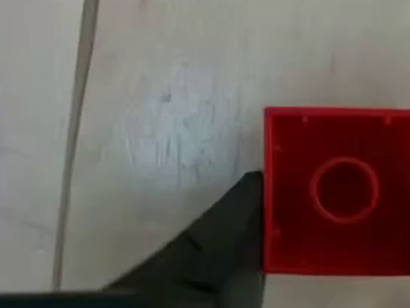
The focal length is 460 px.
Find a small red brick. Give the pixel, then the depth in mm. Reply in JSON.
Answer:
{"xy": [345, 159], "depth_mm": 88}

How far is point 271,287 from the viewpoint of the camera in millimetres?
114

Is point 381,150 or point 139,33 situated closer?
point 381,150

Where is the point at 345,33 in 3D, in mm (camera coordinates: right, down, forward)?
(35, -30, 109)

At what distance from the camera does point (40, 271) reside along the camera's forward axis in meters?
0.122

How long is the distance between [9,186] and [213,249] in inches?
2.75

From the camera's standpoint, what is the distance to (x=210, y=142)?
0.115m

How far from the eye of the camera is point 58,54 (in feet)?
0.394

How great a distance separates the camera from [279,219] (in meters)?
0.091

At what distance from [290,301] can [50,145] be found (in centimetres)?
6.9

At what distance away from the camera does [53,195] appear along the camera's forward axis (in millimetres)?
121

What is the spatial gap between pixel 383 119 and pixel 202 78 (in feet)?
0.155

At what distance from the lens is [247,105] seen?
0.113 meters

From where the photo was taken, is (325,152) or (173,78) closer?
(325,152)

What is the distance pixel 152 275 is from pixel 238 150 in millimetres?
53

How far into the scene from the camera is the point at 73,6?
11.9 cm

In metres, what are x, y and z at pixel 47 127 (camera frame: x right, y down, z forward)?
(-0.037, -0.007, 0.121)
